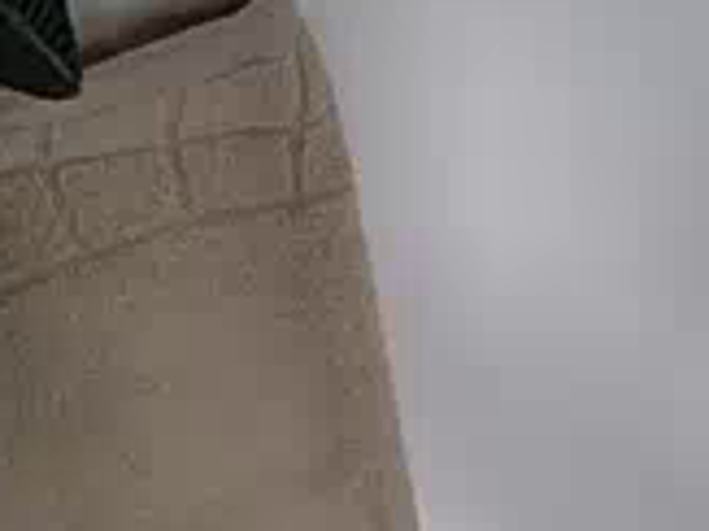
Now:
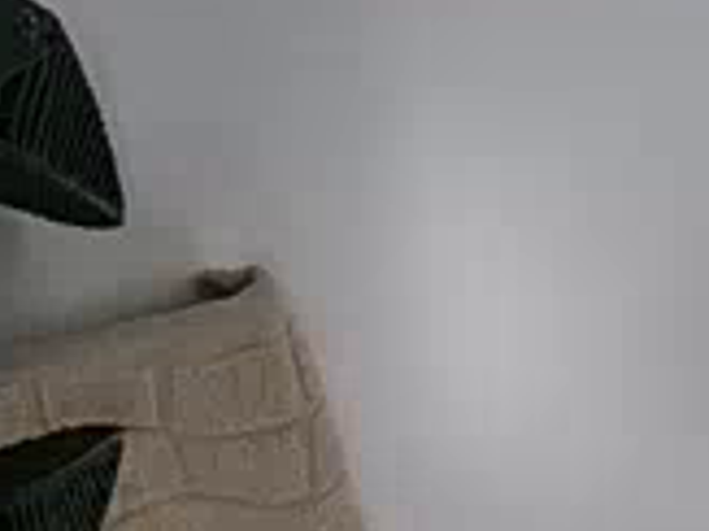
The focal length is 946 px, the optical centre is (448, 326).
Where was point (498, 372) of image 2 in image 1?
[564, 83]
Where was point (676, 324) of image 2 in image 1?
out of view
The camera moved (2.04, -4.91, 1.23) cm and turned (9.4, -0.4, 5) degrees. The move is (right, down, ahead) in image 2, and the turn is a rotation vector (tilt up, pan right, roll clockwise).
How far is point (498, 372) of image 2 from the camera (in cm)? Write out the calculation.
In image 1: (564, 83)
Lens distortion: small
Without the rotation = (564, 83) rotated by (-9.4, 0.4, -5) degrees = (553, 234)
Disparity in y = 234 - 372 = -138 px
Pixels from centre = 234 - 326 = -92 px
Depth = (focal length * move down - pixels from centre * move ahead) / disparity = (946 * (-4.91) - (-92) * 1.23) / (-138) = (-4644.86 - (-113.16)) / (-138) = -4531.7 / (-138) = 32.8 cm
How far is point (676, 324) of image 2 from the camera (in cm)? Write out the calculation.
In image 1: out of view, so can't triangulate
Depth ~ 38.5 cm
